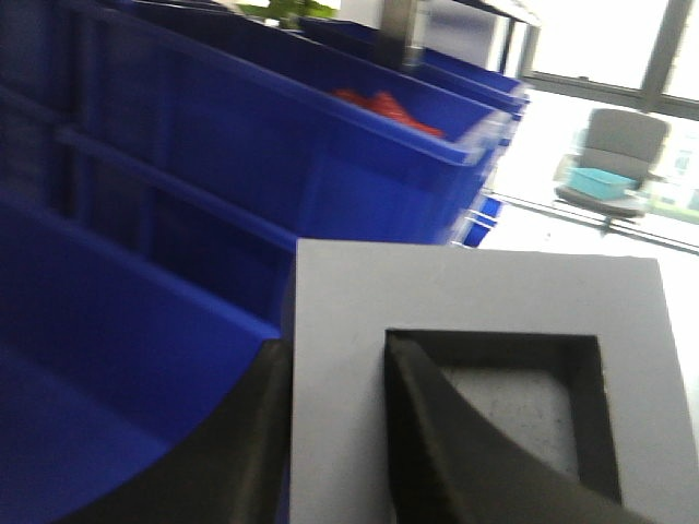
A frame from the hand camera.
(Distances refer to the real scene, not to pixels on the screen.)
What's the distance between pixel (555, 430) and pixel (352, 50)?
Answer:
Approx. 92.3 cm.
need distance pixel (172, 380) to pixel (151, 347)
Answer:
Approx. 3.5 cm.
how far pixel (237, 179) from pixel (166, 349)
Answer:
Approx. 20.9 cm.
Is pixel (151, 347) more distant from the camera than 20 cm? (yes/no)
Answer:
Yes.
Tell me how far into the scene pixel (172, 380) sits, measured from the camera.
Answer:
Approx. 48.6 cm.
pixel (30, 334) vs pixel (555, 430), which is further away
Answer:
Pixel (30, 334).
